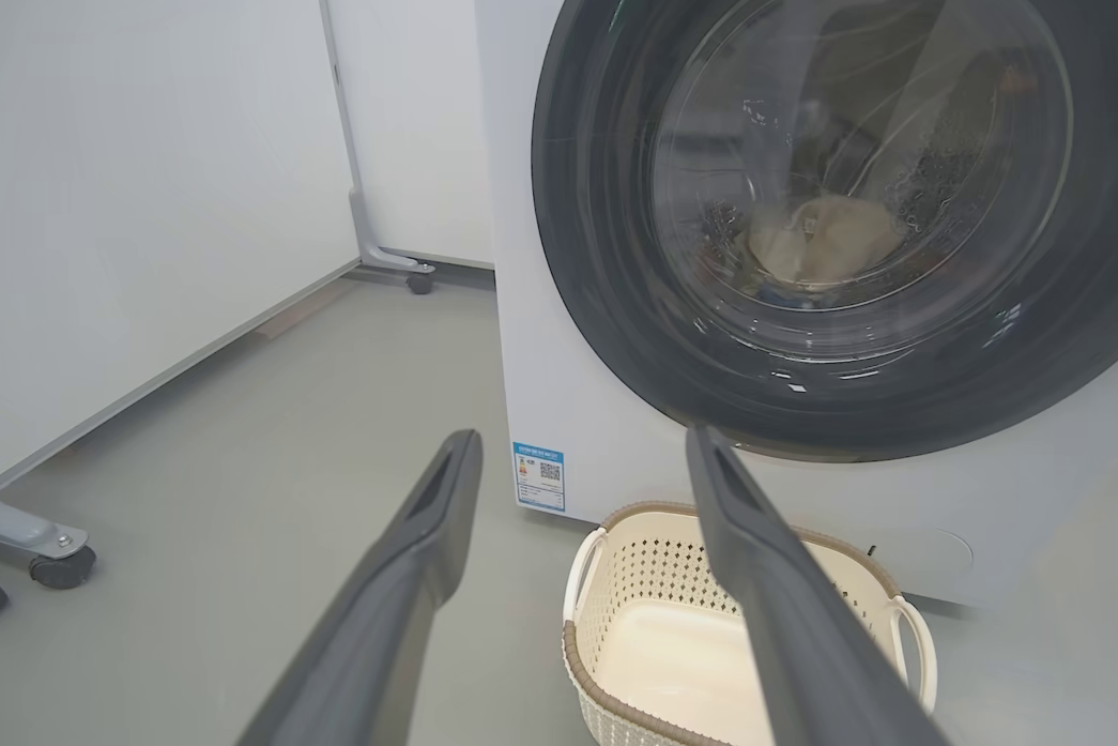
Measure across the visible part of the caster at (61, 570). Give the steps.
Physical size ≈ 5.3 cm
Opposite edges: (31, 577), (93, 563)
Size in the image = √((93 - 31)² + (577 - 563)²) = 64 px
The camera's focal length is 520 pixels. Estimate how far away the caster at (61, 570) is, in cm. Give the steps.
Distance from the camera = focal length · physical size / size in the image = 520 · 5.3 / 64 = 43.1 cm
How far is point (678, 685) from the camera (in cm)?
49.8
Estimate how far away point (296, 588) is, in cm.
50.4
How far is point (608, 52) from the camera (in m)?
0.370
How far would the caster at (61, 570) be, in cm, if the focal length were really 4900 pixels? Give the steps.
Distance from the camera = focal length · physical size / size in the image = 4900 · 5.3 / 64 = 405.8 cm
